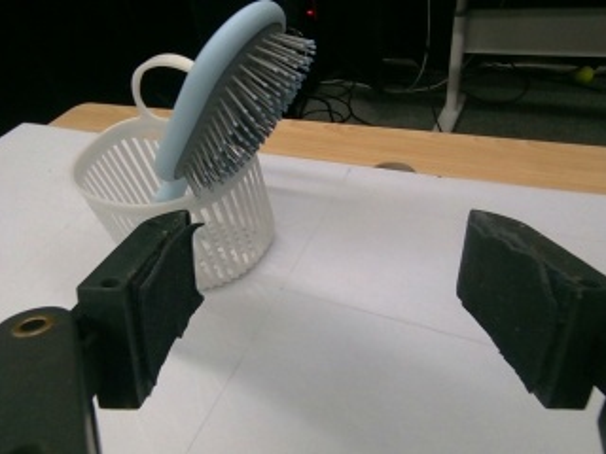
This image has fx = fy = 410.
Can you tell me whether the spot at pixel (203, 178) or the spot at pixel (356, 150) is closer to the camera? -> spot at pixel (203, 178)
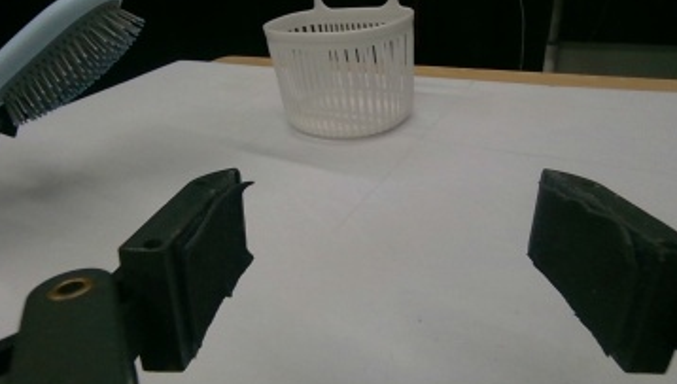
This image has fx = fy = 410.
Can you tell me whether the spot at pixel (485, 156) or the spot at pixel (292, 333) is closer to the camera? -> spot at pixel (292, 333)
